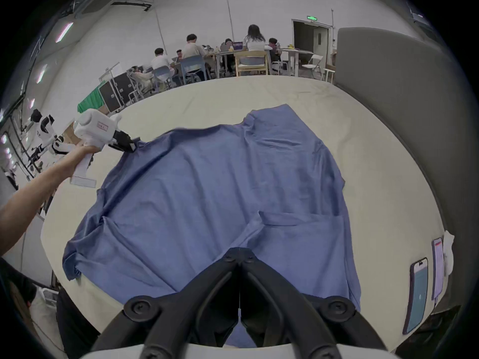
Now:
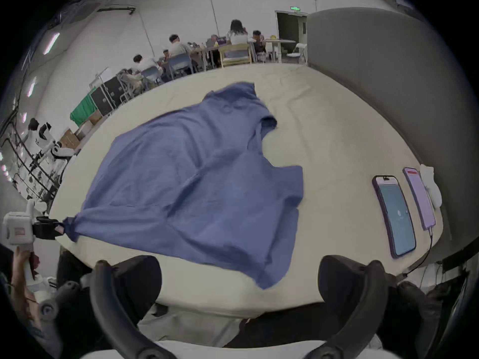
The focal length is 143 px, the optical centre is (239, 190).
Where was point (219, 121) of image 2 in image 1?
[260, 174]
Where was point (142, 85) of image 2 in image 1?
[151, 85]
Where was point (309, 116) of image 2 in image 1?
[364, 175]
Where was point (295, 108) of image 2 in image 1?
[348, 158]
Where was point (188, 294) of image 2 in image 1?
out of view
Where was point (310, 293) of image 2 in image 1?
out of view
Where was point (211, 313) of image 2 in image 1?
out of view
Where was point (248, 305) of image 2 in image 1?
out of view
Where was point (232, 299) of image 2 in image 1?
out of view
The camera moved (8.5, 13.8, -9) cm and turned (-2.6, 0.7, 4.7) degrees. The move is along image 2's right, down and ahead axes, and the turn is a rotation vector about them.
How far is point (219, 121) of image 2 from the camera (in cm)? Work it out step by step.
Same point in image 1: (260, 174)
Lens distortion: too large to triangulate
Depth by eye ≈ 34.6 cm
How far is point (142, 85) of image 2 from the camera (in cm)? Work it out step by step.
Same point in image 1: (151, 85)
Lens distortion: too large to triangulate
Depth by eye ≈ 245.4 cm
